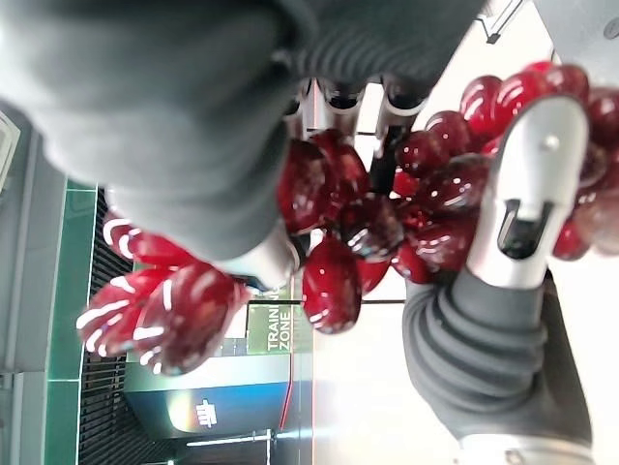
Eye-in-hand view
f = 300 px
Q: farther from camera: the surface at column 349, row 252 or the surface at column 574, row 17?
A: the surface at column 574, row 17
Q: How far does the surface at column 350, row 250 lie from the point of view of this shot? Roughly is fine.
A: 5 inches
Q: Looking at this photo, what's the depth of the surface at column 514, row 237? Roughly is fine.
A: 4 inches
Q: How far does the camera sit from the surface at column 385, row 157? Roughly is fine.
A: 5 inches
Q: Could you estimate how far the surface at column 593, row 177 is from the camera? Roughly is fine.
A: 5 inches
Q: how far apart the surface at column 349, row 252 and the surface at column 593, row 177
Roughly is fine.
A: 4 inches
